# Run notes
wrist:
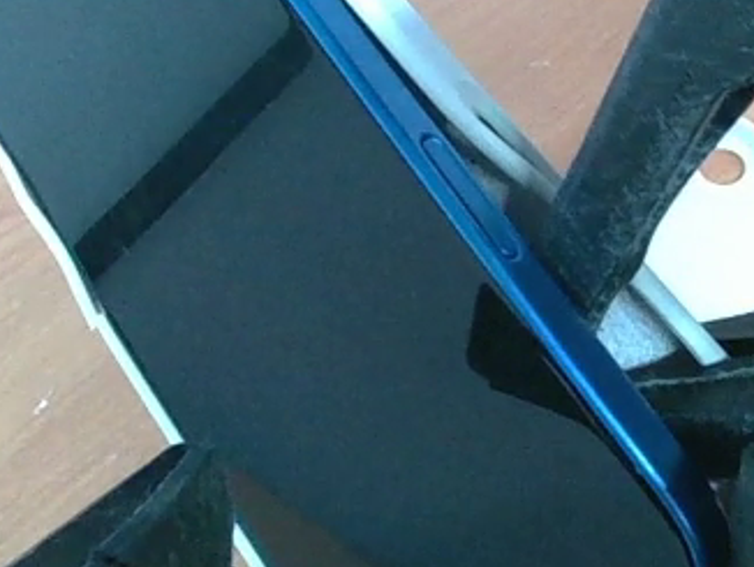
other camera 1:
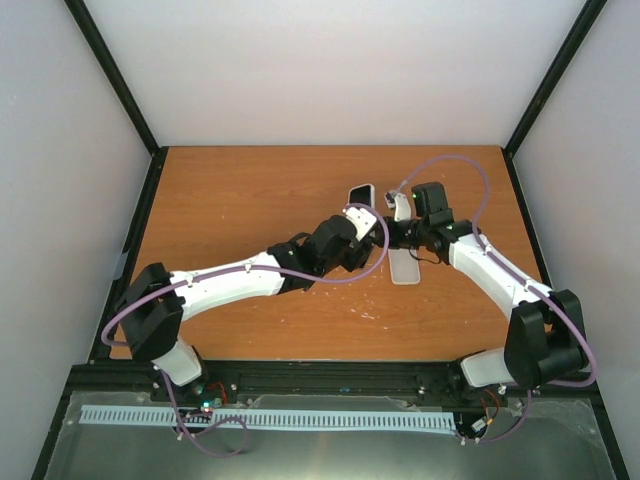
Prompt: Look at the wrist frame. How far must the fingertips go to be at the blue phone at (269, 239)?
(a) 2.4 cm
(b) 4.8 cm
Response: b

